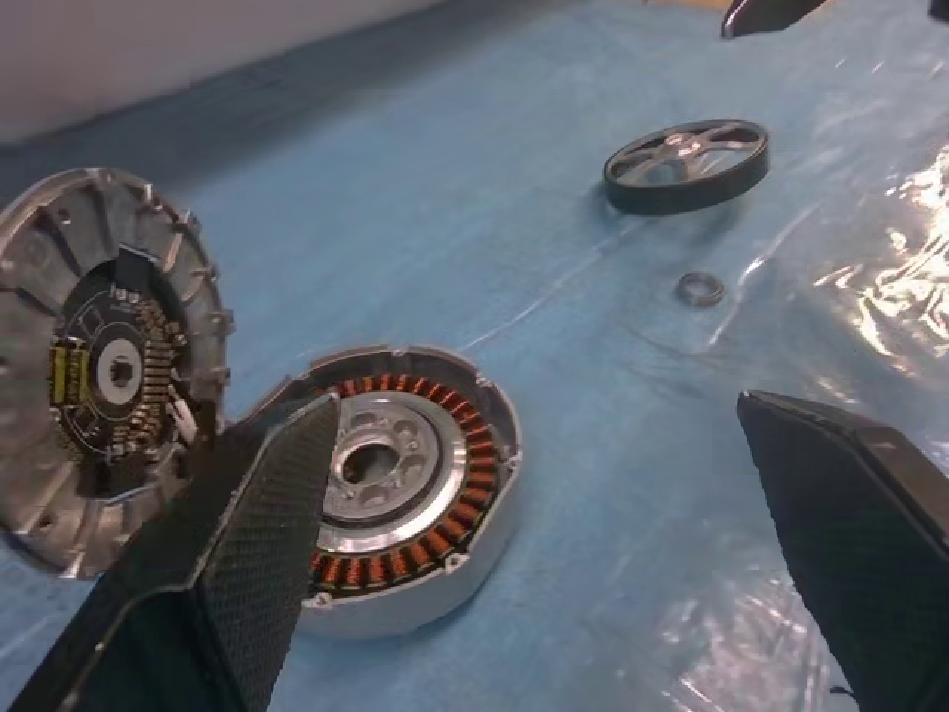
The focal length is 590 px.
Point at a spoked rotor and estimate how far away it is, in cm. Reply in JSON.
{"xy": [685, 163], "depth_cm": 31.0}
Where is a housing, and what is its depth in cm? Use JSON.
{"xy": [393, 499], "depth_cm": 16.9}
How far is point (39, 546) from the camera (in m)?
0.10
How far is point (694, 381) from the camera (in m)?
0.23
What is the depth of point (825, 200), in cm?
31.9
